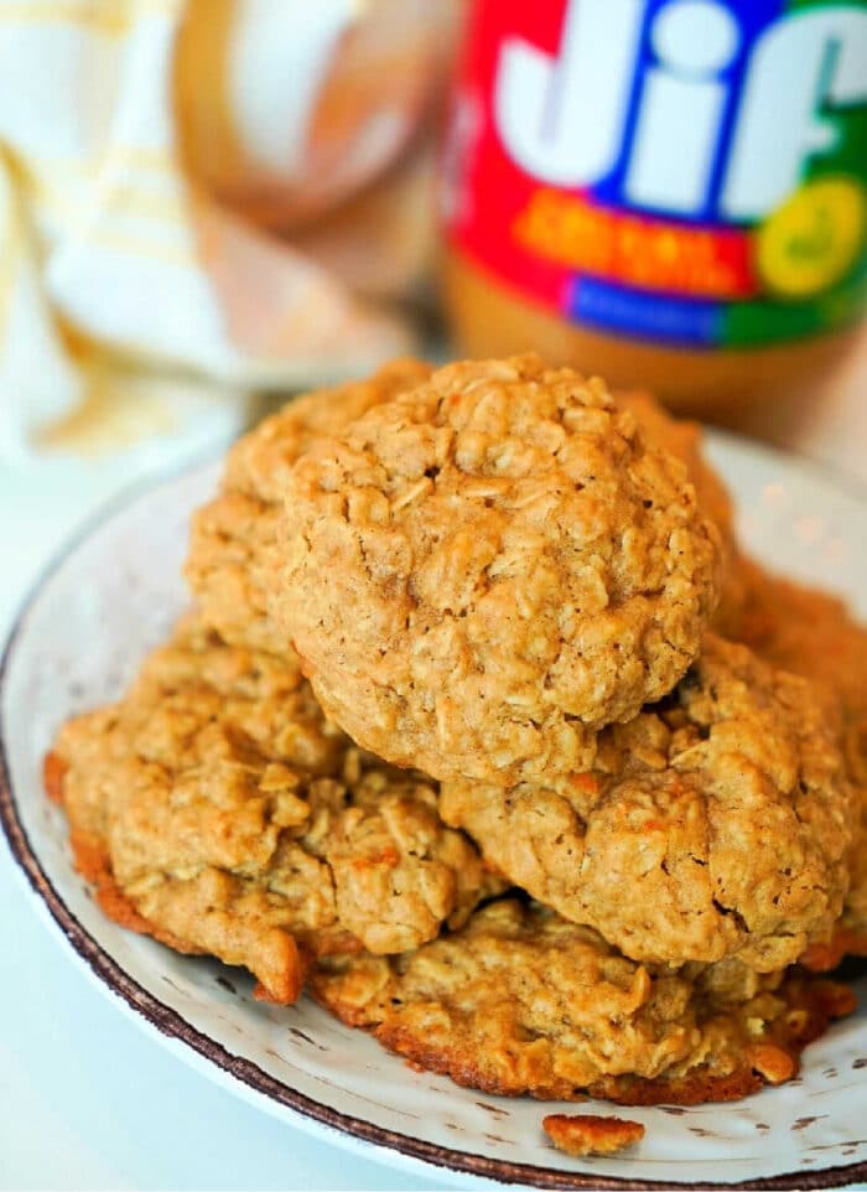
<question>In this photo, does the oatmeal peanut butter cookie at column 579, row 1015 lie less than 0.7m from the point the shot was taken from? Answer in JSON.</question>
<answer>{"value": true}</answer>
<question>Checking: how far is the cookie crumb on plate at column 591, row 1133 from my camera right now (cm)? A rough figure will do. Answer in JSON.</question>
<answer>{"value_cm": 28}</answer>
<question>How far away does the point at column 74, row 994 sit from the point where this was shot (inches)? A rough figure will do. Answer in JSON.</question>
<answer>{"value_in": 13}</answer>
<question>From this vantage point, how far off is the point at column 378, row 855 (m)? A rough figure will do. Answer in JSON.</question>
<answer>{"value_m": 0.30}</answer>
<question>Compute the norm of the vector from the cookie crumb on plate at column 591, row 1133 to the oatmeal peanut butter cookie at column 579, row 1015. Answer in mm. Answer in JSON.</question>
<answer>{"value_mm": 19}</answer>
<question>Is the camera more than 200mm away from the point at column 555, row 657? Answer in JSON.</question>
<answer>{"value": true}</answer>
